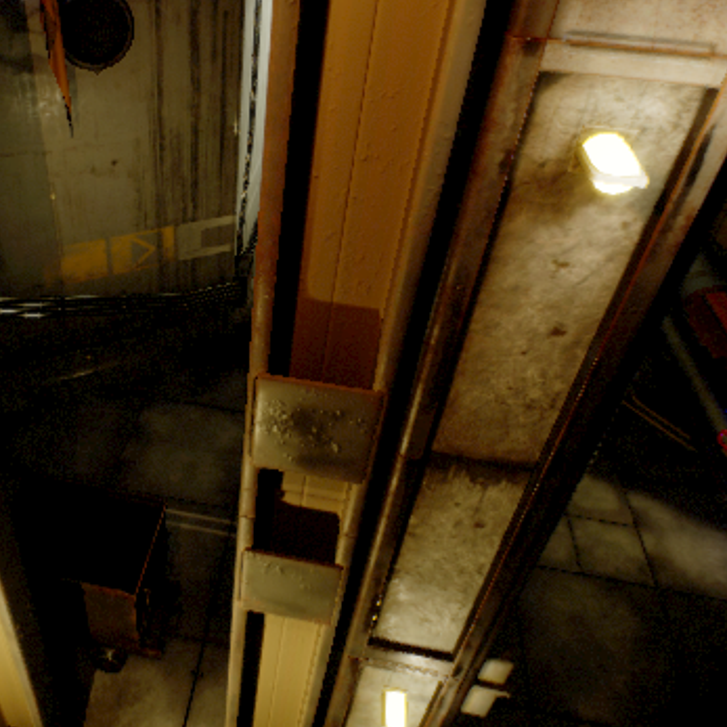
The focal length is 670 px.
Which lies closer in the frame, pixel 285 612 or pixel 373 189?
pixel 373 189

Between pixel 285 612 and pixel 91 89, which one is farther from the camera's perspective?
pixel 91 89

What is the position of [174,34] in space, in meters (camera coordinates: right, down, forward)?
(-2.01, -3.52, 6.59)

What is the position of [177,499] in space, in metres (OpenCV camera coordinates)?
(-2.16, 1.53, 7.59)

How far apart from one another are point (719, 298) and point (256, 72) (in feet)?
25.1

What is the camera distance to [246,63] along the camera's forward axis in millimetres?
7459

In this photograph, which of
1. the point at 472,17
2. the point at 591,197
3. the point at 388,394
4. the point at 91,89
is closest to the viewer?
the point at 472,17

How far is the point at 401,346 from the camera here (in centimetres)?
223

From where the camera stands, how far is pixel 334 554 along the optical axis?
3.19m

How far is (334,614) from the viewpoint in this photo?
3299 millimetres

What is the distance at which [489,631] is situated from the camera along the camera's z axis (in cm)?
344

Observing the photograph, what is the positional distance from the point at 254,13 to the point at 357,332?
660 cm

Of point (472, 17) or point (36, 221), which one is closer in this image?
point (472, 17)

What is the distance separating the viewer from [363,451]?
2536mm

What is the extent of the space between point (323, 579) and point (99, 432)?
5.88 metres

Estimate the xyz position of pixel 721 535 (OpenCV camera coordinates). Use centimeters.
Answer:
(391, 186, 868)

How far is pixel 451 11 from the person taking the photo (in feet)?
5.29

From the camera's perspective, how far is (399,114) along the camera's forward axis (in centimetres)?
189

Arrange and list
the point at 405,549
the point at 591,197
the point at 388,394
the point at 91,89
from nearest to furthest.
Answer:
the point at 591,197, the point at 388,394, the point at 405,549, the point at 91,89

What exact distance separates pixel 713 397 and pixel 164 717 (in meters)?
7.99

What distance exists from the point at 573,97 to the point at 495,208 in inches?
13.2

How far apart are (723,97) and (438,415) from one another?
4.26 ft

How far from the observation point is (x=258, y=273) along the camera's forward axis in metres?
2.06
